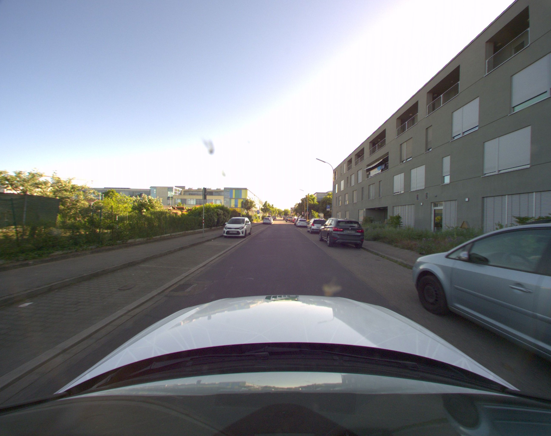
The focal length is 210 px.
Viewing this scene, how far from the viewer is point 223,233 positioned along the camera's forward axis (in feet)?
55.7

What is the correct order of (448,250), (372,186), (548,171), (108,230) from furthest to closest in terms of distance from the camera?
(372,186) > (548,171) > (108,230) > (448,250)

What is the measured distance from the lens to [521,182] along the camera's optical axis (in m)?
12.5

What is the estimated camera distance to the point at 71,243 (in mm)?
6547

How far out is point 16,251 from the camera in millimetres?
5288

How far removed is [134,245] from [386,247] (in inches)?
477

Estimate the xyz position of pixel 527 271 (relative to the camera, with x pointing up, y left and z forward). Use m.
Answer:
(-0.58, -2.70, 2.25)

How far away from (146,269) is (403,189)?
89.3 ft

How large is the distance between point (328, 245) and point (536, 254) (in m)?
9.14

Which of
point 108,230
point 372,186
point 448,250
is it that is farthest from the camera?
point 372,186

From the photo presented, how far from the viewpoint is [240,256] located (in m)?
8.42

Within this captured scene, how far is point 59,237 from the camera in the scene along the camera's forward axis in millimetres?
6040

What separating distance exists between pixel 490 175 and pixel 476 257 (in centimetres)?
1696

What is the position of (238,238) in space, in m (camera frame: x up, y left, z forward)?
(-1.54, 2.88, 14.55)

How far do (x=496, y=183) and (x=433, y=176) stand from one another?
19.9 ft

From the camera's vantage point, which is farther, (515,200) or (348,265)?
(515,200)

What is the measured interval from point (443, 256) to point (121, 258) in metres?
8.33

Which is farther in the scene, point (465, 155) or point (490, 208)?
point (465, 155)

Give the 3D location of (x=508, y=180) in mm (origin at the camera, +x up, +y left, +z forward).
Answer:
(2273, -14727, 13252)

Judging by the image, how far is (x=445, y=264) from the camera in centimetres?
332

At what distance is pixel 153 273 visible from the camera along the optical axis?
18.4 ft

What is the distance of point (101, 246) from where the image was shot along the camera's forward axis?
25.1ft
